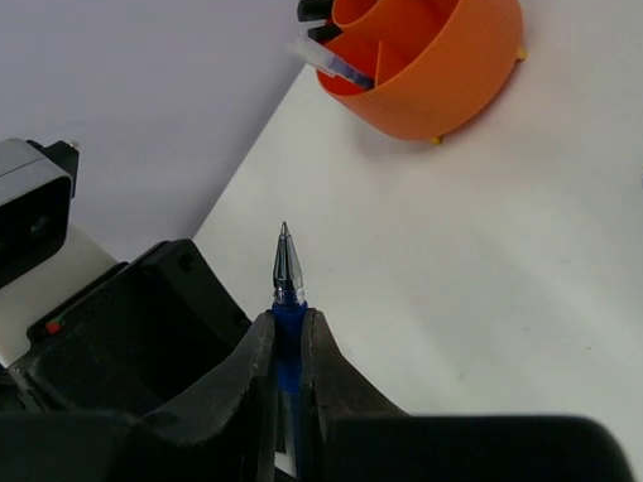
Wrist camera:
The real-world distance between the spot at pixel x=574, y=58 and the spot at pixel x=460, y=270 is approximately 17 cm.
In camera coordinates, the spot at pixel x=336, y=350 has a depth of 11 cm.
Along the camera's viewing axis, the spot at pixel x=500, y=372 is 31 cm out.
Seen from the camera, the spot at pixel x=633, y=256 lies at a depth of 28 cm.
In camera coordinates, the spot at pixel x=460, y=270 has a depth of 36 cm.
